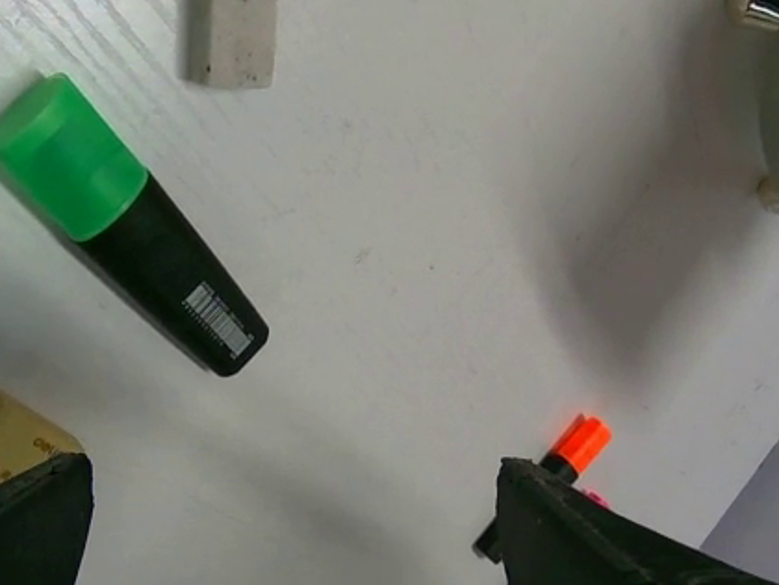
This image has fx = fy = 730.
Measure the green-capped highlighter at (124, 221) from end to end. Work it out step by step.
Real size: about 10.3 cm
Opposite edges: (15, 100), (249, 359)
Size in pixels = sqrt((249 - 15)^2 + (359 - 100)^2) = 349 px
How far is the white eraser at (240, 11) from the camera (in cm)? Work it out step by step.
Real size: about 2.2 cm
Opposite edges: (189, 10), (274, 13)
Size in pixels = sqrt((274 - 189)^2 + (13 - 10)^2) = 85 px
Depth = focal length * real size / size in pixels = 730 * 2.2 / 85 = 18.9 cm
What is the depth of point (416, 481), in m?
0.361
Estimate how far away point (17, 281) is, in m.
0.196
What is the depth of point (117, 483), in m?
0.248
